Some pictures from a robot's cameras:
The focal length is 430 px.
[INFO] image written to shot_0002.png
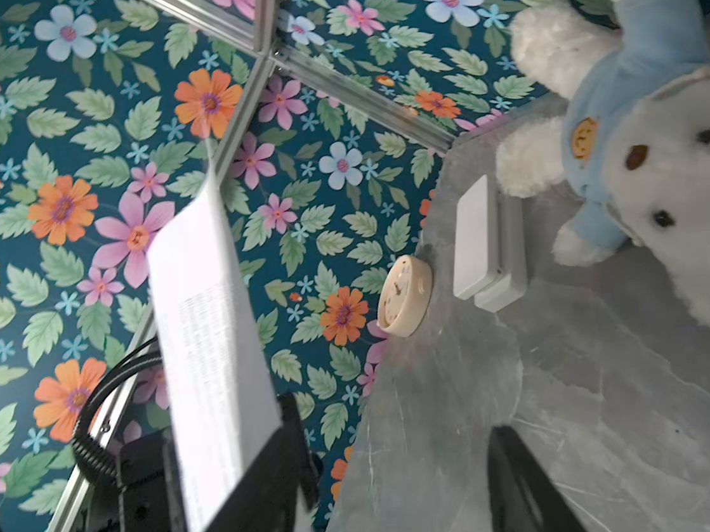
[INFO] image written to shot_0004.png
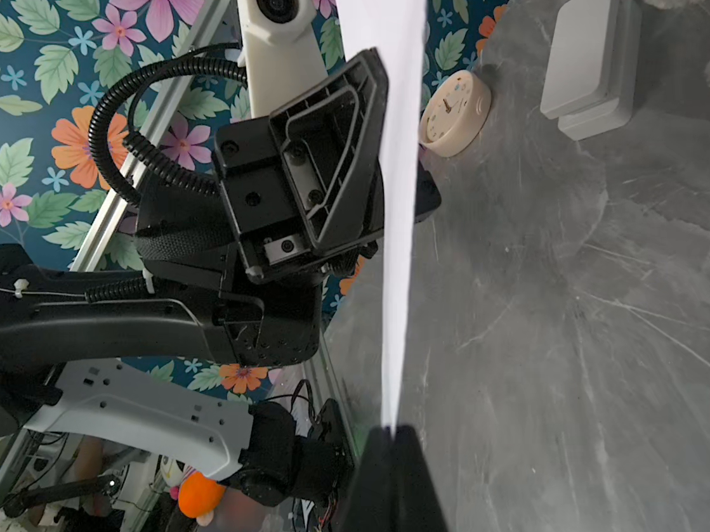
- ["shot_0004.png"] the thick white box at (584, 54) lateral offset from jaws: right: 20.0 centimeters
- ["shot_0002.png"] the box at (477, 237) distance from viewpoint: 49.9 centimeters
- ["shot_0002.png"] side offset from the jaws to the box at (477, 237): right: 11.1 centimeters
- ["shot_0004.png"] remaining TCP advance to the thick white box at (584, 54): 38.1 centimeters
